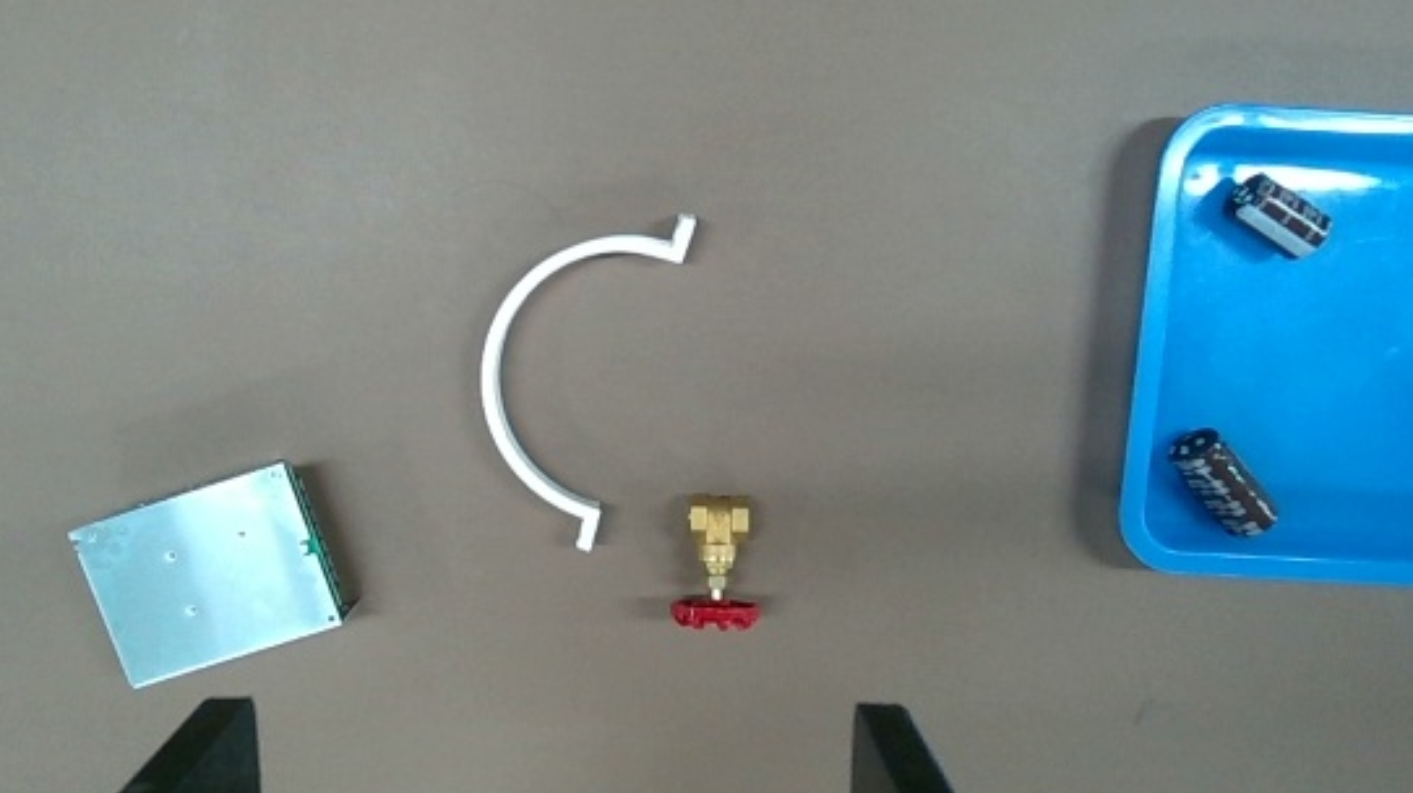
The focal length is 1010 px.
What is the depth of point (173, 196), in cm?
57.9
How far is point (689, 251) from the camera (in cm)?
58.3
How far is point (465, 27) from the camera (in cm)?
56.8
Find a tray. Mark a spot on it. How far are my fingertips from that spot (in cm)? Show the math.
Where the fingertips would meet: pixel (555, 758), depth ≈ 16.4 cm
Tray: pixel (1299, 392), depth ≈ 59.2 cm
Ahead = object depth - fingertip depth = 59.2 - 16.4 = 42.8 cm
Right of the fingertips ≈ 41.3 cm
Down from the fingertips ≈ -5.3 cm
Total distance = √(ahead² + right² + down²) = √(42.8² + 41.3² + (-5.3)²) = 59.7 cm
